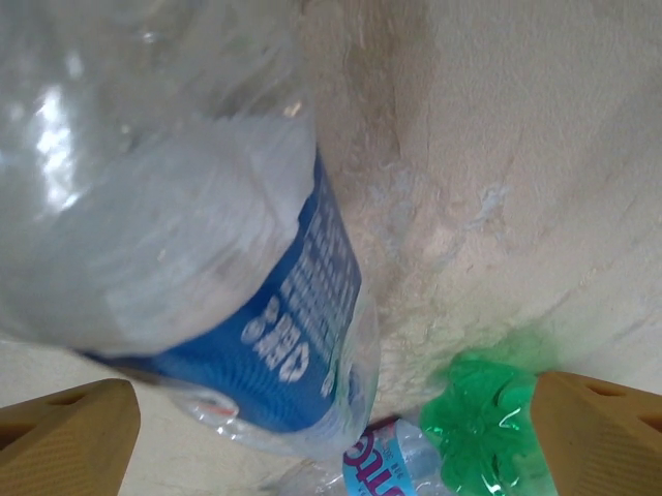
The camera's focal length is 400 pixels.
closer to camera: the surface at (x=588, y=21) or the light-blue label located at (x=389, y=465)? surface at (x=588, y=21)
If I'm looking through this camera, how far away is the surface at (x=495, y=113)? (in centimeters) Number only. 10.3
Say how far the surface at (x=495, y=113) is from the light-blue label located at (x=389, y=465). (in centimeters) Number only. 18.7
how far apart the surface at (x=281, y=251) and the surface at (x=392, y=221)
(in centimeters) Number only. 6.7
In this image, is the surface at (x=623, y=99) over 5 cm away from the camera? Yes
Which is further off, the surface at (x=281, y=251) or the surface at (x=392, y=221)? surface at (x=392, y=221)
Please verify whether the lens is less than 20 cm from the surface at (x=358, y=154). Yes
